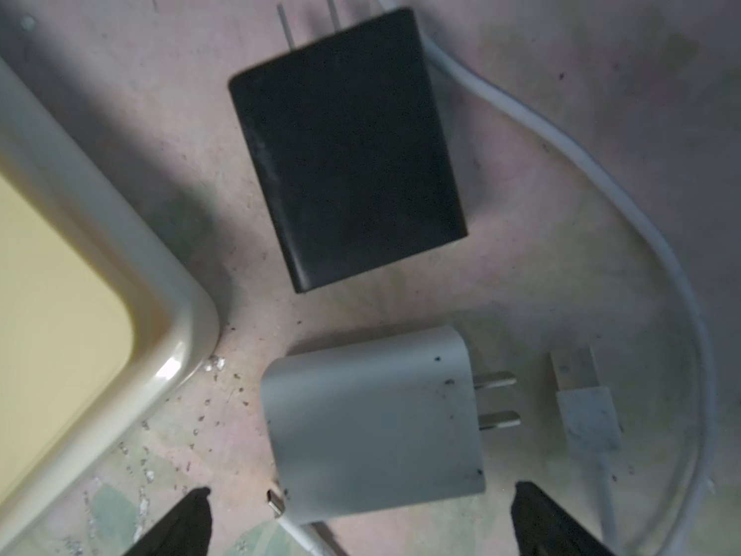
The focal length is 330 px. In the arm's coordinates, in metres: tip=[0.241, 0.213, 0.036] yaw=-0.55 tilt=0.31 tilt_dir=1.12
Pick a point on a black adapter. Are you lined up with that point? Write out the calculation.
Black adapter: at (347, 150)
Going straight down, the gripper lands at: (358, 446)
Error right in the picture ≈ -0.002 m
Error up in the picture ≈ 0.088 m
Picture right, in the arm's axes = (cos(yaw), sin(yaw)) = (cos(-0.55), sin(-0.55)) = (0.853, -0.523)
Picture up, in the arm's axes = (-sin(yaw), cos(yaw)) = (0.523, 0.853)
Move = error right × picture right + error up × picture up = -0.002 × (0.853, -0.523) + 0.088 × (0.523, 0.853) = (0.044, 0.076) m
New position = tip + move = (0.241, 0.213) + (0.044, 0.076) = (0.285, 0.289) m
Length of the move = √(0.044² + 0.076²) = 0.088 m
Lined up (within 0.02 m)? 0.088 ≥ 0.02, so no
